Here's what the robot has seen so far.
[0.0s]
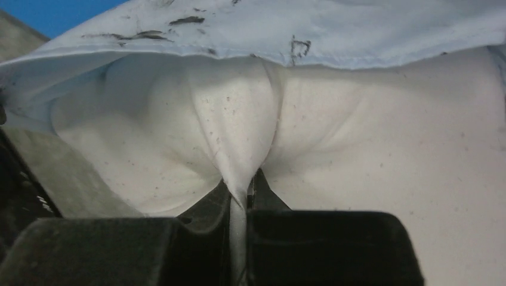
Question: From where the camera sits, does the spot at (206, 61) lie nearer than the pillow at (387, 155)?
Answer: Yes

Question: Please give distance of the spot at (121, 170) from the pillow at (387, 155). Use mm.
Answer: 148 mm

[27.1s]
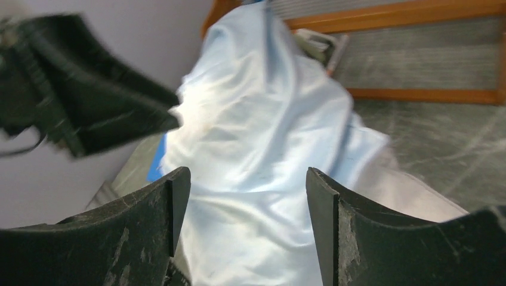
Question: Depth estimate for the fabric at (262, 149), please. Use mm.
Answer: 261 mm

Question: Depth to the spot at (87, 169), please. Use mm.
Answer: 692 mm

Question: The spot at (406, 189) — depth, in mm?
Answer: 222 mm

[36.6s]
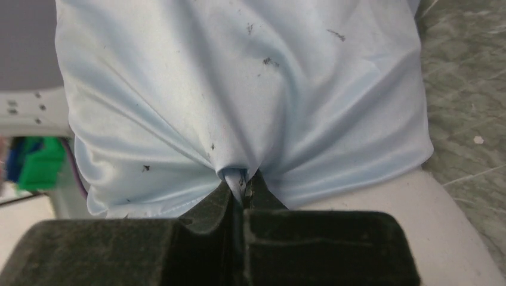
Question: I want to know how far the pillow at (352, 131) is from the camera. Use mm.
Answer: 150 mm

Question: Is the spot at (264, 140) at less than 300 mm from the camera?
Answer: Yes

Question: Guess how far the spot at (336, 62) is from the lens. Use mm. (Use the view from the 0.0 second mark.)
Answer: 125 mm

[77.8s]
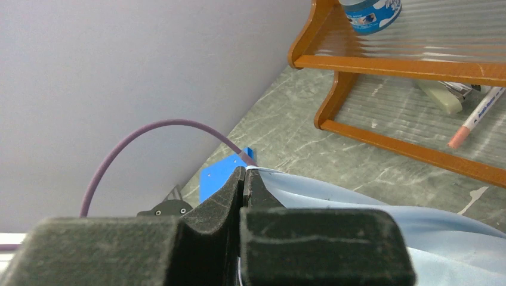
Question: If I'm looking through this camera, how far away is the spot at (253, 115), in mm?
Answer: 690 mm

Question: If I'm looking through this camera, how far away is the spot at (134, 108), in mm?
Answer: 589 mm

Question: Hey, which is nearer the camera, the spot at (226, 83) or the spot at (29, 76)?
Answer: The spot at (29, 76)

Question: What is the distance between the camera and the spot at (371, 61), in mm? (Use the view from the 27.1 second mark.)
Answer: 502 mm

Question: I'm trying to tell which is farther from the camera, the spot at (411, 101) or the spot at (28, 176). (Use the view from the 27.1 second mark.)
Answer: The spot at (28, 176)

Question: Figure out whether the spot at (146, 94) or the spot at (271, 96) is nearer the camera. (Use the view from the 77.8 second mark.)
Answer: The spot at (146, 94)

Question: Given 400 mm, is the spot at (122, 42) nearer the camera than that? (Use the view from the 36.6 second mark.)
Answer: Yes

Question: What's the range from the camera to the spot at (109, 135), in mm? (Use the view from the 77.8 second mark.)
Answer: 590 mm

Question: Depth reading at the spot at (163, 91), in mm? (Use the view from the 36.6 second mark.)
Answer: 136 mm

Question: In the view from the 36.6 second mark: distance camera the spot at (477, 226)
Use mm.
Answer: 230 mm

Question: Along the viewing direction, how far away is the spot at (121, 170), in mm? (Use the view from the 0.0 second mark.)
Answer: 141 mm

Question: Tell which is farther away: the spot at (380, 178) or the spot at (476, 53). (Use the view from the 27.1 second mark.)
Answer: The spot at (476, 53)

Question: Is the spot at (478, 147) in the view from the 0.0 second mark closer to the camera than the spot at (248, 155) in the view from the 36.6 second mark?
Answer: No

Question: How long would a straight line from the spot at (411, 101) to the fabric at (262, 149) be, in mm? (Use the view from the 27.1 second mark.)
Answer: 311 mm

